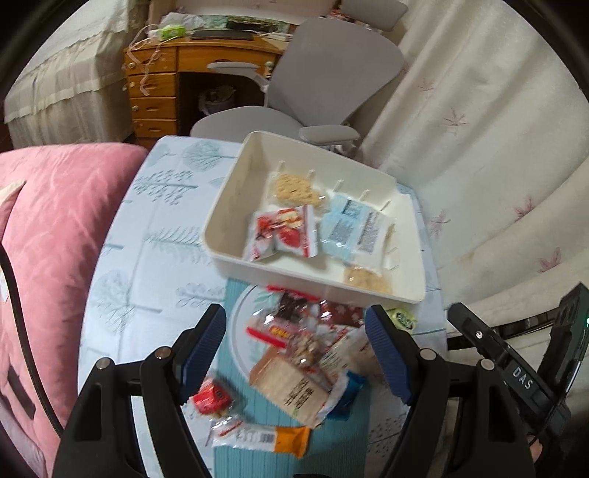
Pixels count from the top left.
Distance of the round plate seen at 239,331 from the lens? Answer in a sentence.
The round plate seen at 239,331 has a depth from the camera of 28.8 centimetres.
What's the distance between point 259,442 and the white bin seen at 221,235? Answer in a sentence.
Measured in 3D, the distance from point 259,442 to the white bin seen at 221,235 is 29.3 centimetres.
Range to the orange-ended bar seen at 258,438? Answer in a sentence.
Looking through the camera, the orange-ended bar seen at 258,438 is about 20.9 centimetres away.
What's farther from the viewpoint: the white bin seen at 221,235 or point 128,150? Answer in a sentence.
Comparing the white bin seen at 221,235 with point 128,150, the object at greater depth is point 128,150.
